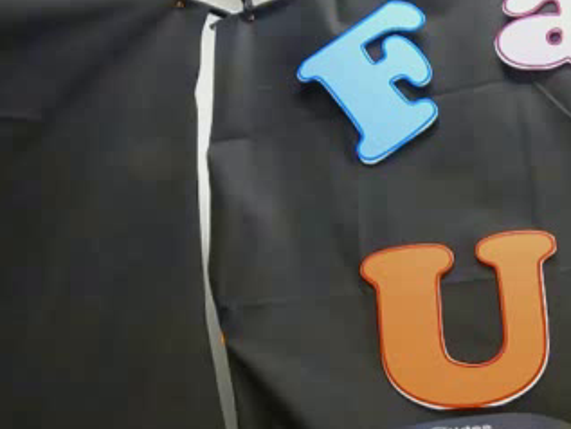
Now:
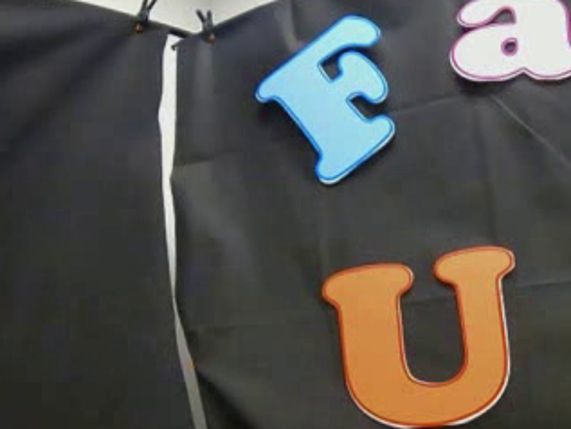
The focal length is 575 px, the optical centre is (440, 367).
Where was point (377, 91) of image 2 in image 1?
[421, 74]
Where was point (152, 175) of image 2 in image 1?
[188, 150]
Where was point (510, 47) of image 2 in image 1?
[555, 37]
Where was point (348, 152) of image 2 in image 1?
[390, 133]
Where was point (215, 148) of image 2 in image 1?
[252, 126]
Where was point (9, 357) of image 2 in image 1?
[38, 327]
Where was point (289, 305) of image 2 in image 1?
[325, 283]
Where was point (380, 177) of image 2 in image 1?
[422, 159]
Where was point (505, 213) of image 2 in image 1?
[546, 198]
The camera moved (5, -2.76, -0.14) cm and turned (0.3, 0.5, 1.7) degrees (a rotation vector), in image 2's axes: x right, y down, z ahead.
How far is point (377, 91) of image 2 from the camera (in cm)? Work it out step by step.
Same point in image 1: (421, 74)
Lens distortion: too large to triangulate
Estimated depth ≈ 88.6 cm
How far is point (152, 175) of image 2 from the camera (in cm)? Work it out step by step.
Same point in image 1: (188, 150)
Lens distortion: too large to triangulate
Estimated depth ≈ 92.9 cm
